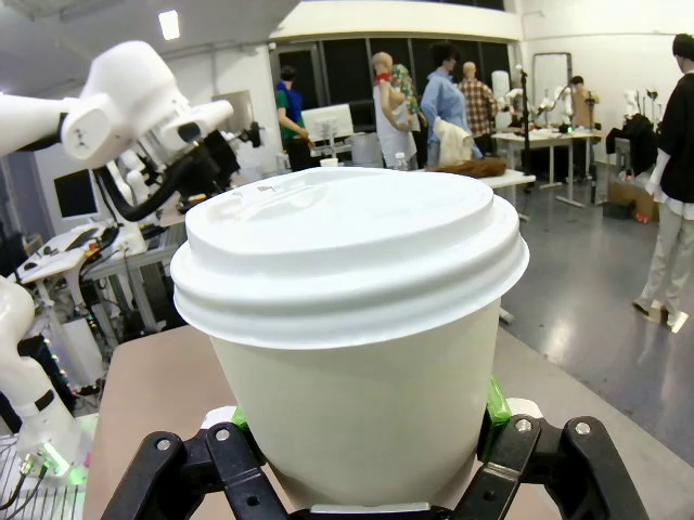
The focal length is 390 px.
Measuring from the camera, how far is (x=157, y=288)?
2.410 metres

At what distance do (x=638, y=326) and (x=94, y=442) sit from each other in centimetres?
271.0

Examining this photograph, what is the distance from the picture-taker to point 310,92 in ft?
19.837

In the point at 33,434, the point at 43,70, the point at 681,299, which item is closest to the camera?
the point at 33,434

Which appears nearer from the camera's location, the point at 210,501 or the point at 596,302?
the point at 210,501

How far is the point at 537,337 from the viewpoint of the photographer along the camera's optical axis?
6.999ft

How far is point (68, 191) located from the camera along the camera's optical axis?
2.481 m

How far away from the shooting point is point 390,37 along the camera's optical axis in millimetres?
5993

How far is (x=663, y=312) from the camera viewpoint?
204.9cm

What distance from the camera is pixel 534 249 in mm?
3234

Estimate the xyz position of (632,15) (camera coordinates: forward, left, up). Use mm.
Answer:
(3679, -4095, 3633)

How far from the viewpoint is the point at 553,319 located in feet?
7.458

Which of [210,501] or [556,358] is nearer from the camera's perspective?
[210,501]

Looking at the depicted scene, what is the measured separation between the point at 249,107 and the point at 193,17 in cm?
230.3

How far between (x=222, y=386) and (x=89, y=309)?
1.770 meters

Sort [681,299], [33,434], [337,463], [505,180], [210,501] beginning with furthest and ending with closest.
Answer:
[681,299], [505,180], [33,434], [210,501], [337,463]

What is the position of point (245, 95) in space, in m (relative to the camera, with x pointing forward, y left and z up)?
(5.764, 1.616, 2.765)

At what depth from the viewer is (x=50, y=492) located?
0.569 m

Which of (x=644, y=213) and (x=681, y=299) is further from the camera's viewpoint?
(x=644, y=213)

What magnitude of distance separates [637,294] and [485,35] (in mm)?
6061

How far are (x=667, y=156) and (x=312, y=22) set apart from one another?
5584 mm

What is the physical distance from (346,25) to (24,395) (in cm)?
663.2

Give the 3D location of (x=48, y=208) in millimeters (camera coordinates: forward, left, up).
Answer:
(5052, 4835, 980)
